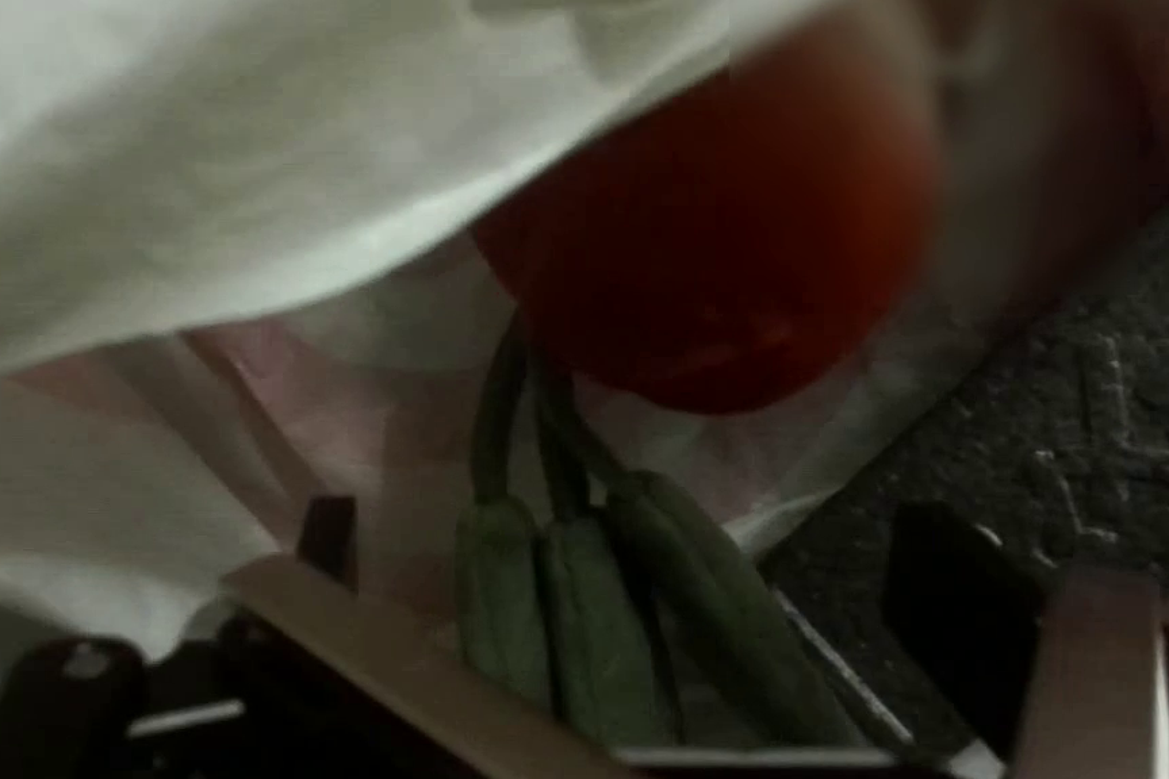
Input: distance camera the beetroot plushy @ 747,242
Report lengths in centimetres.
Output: around 14.1cm
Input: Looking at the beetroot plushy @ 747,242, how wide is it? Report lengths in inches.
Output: around 2.6in
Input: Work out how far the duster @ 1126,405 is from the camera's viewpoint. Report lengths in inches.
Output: around 7.0in
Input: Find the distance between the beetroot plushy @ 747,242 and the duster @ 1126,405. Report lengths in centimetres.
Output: around 9.1cm
